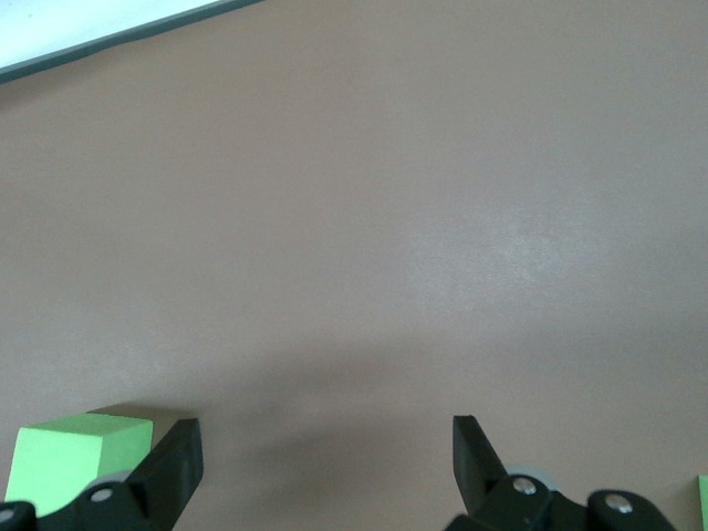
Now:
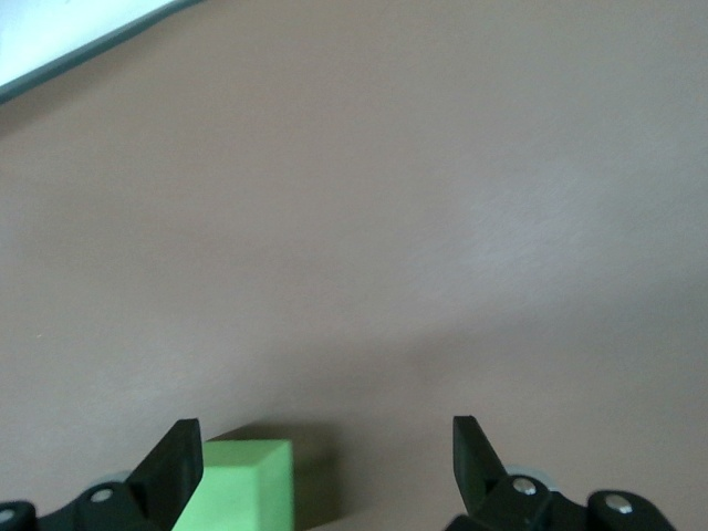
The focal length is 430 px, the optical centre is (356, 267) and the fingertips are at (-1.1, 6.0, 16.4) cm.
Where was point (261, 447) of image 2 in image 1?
[125, 423]
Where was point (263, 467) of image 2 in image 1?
[112, 439]
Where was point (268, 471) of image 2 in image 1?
[118, 443]
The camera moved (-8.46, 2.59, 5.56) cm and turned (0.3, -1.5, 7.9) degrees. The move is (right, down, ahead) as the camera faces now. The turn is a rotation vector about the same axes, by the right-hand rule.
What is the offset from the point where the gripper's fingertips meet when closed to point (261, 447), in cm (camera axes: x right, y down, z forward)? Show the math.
Same point in image 1: (125, 423)
Lens distortion: small
With the camera's turn undone = (125, 423) rotated by (-0.3, 1.5, -7.9) degrees = (162, 453)
Parallax in x = 162 − 261 = -99 px
Pixels from centre = 162 − 356 = -194 px
Depth = (focal length × move right − pixels from centre × move ahead) / parallax = (430 × (-8.46) − (-194) × 5.56) / (-99) = (-3637.8 − (-1078.64)) / (-99) = -2559.16 / (-99) = 25.9 cm
Right of the camera ≈ -5.8 cm
Down from the camera ≈ 11.0 cm
Offset = (right, down, depth) − fingertips = (-5.8, 11.0, 25.9) − (-1.1, 6.0, 16.4) = (-4.7, 5.0, 9.5) cm
If I closed now, would that point be between the fingertips? no
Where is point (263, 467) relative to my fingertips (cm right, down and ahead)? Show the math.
Same point in image 1: (112, 439)
Lens distortion: small
With the camera's turn undone = (112, 439) rotated by (-0.3, 1.5, -7.9) degrees = (152, 470)
Parallax in x = 152 − 263 = -111 px
Pixels from centre = 152 − 356 = -204 px
Depth = (focal length × move right − pixels from centre × move ahead) / parallax = (430 × (-8.46) − (-204) × 5.56) / (-111) = (-3637.8 − (-1134.24)) / (-111) = -2503.56 / (-111) = 22.6 cm
Right of the camera = (x − centre x) × depth / focal length = (263 − 356) × 22.6 / 430 = -4.9 cm
Down from the camera = (y − centre y) × depth / focal length = (467 − 267) × 22.6 / 430 = 10.5 cm
Offset = (right, down, depth) − fingertips = (-4.9, 10.5, 22.6) − (-1.1, 6.0, 16.4) = (-3.8, 4.5, 6.2) cm
If I closed now, would that point be between the fingertips? no
